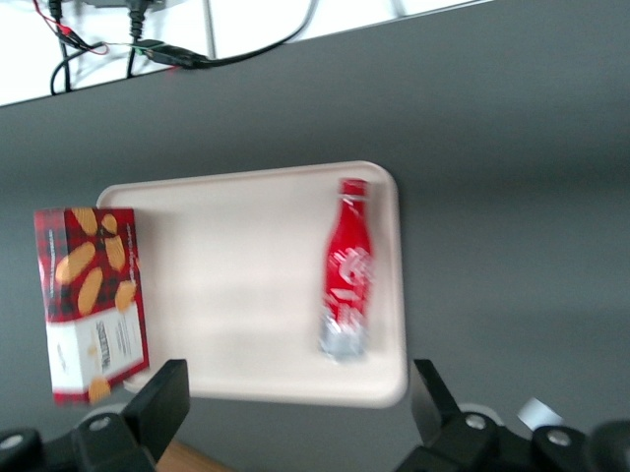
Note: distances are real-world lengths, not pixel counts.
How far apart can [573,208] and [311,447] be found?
0.393m

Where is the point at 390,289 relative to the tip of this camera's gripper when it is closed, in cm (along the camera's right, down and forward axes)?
(8.8, 0.6, 26.8)

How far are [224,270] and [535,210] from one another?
357 mm

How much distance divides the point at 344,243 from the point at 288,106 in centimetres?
18.1

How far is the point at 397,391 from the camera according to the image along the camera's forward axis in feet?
1.389

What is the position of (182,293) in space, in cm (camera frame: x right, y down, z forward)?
(-17.8, 7.4, 49.1)

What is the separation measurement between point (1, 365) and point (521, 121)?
0.777 meters

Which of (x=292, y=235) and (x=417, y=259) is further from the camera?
(x=292, y=235)

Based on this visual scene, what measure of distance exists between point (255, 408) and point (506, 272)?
33.4 centimetres

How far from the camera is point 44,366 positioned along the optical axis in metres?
0.549

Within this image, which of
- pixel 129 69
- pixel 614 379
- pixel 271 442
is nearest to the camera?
pixel 614 379

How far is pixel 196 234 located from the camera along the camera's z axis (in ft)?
1.583

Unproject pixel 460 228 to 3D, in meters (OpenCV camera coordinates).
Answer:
(0.150, -0.008, 0.405)

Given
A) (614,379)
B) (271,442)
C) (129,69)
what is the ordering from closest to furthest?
(614,379), (271,442), (129,69)

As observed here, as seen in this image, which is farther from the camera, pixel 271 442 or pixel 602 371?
pixel 271 442

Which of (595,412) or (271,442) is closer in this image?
(595,412)

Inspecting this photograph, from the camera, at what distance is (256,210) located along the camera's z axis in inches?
18.15

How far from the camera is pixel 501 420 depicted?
399 millimetres

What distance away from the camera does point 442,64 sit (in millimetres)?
406

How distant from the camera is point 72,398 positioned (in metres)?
0.416

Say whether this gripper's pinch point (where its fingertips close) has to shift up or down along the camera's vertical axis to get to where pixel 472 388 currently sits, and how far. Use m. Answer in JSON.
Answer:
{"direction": "down", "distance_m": 0.111}

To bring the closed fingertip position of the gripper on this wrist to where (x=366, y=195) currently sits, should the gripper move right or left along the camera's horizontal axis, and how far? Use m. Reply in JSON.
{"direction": "right", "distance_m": 0.061}

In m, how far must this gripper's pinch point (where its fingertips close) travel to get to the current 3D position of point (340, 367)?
0.303

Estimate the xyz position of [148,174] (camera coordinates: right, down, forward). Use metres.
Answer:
(-0.225, -0.082, 0.496)

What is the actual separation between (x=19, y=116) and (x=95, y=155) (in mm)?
149

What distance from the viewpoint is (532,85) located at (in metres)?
0.385

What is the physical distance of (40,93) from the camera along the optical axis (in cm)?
54.1
